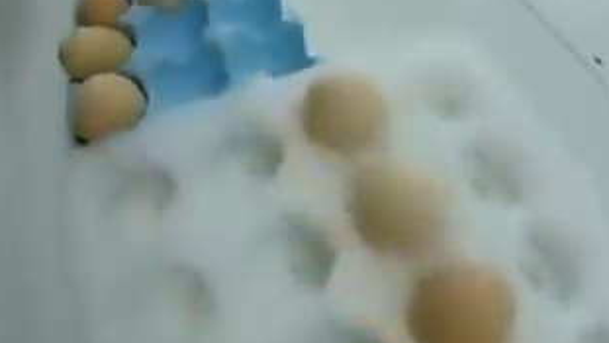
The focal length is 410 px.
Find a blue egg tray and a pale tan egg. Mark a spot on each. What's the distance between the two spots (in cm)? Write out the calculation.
Blue egg tray: at (232, 36), depth ≈ 21.5 cm
Pale tan egg: at (345, 106), depth ≈ 17.6 cm
Offset across the image ≈ 8.4 cm
Depth offset = 21.5 - 17.6 = 3.9 cm
Total distance = √(offset across the image² + depth offset²) = √(8.4² + 3.9²) = 9.3 cm
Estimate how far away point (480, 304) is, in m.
0.135
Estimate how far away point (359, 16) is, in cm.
27.2
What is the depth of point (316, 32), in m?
0.260
